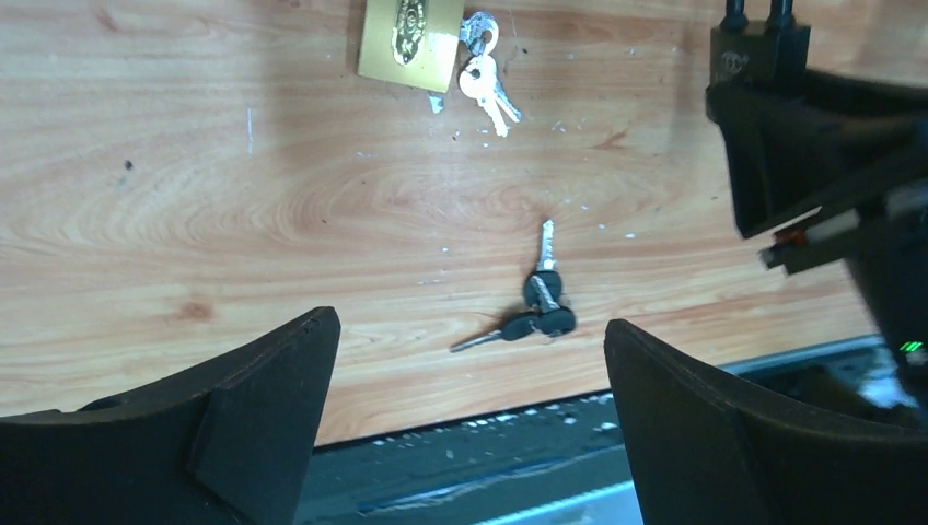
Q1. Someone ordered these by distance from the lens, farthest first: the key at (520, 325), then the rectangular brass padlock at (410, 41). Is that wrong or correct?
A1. correct

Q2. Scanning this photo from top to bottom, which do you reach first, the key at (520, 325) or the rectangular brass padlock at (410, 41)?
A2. the rectangular brass padlock

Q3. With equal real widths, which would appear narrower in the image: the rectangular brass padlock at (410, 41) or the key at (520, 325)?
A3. the key

